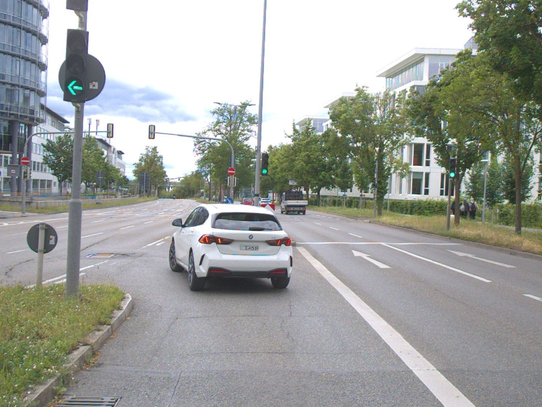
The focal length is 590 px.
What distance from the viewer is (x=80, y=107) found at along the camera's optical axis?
24.7ft

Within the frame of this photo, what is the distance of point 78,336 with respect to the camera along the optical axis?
5.96 metres

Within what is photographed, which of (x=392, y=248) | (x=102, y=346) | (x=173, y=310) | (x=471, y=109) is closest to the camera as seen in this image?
(x=102, y=346)

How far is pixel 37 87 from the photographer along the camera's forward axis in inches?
3061

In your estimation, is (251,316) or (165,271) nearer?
(251,316)

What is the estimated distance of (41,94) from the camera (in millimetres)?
80214

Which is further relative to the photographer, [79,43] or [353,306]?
[353,306]

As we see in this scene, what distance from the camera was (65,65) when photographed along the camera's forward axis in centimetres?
763

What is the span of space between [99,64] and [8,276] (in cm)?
606

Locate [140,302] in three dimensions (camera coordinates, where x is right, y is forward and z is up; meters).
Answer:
(-2.06, 9.36, -1.48)

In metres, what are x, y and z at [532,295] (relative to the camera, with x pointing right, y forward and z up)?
(4.48, 10.07, -1.51)

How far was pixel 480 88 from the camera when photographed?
23.1 meters

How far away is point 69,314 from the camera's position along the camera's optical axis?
688 centimetres

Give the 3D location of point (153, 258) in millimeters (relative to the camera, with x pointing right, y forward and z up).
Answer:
(-3221, 16202, -1418)

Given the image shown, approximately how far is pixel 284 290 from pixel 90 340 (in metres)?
4.81

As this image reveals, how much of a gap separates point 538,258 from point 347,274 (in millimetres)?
6787

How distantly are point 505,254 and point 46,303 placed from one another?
14269 mm

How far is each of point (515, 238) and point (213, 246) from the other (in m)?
13.5

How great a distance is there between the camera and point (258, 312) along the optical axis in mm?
8656

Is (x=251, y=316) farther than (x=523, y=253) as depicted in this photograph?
No

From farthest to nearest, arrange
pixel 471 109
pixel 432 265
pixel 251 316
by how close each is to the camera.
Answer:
1. pixel 471 109
2. pixel 432 265
3. pixel 251 316

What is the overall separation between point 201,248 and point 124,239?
13.6 metres

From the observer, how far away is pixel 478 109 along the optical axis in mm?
24598
